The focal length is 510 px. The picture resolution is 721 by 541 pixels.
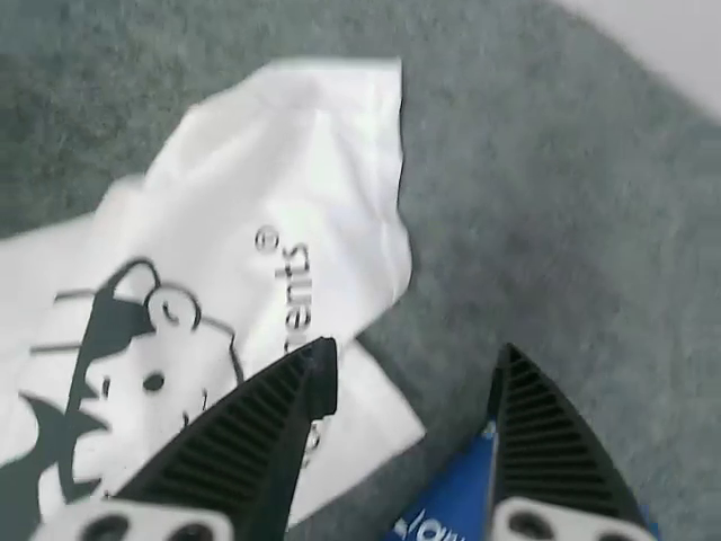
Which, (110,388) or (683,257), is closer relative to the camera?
(110,388)

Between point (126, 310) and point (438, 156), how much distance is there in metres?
0.184

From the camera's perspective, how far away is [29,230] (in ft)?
0.778

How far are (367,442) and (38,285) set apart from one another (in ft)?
0.591

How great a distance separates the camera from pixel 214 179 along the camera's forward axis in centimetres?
25.9

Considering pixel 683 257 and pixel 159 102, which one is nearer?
pixel 159 102

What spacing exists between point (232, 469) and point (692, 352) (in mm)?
339

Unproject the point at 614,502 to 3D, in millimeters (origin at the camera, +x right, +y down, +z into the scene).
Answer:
(37, 35, 77)

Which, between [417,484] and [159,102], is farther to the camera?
[417,484]

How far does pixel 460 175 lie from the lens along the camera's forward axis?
0.293 m

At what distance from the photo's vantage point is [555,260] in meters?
0.308

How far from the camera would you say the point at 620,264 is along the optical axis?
319mm

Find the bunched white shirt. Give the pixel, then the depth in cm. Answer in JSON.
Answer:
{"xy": [260, 225], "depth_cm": 26.4}

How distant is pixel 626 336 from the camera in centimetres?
32.0

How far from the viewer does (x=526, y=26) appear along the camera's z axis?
30.7 cm

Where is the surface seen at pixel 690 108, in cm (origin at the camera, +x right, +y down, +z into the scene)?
(21.0, -10.7, 33.7)

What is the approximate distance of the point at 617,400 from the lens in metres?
0.318

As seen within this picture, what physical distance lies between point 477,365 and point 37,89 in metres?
0.265
